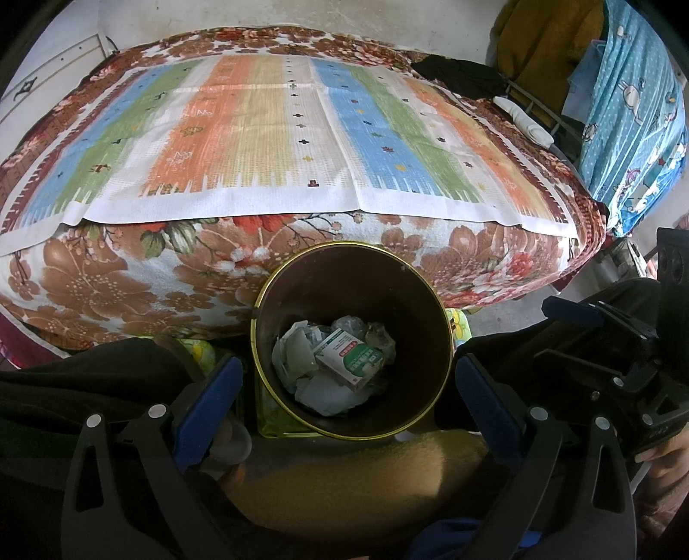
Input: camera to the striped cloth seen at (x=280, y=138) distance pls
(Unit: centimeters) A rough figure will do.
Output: roughly 36 centimeters
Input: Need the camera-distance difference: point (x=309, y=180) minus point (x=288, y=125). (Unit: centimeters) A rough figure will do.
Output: roughly -7 centimeters
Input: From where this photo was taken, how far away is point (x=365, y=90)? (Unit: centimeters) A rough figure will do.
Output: roughly 58 centimeters
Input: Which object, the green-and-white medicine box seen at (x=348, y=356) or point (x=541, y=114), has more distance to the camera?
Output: point (x=541, y=114)
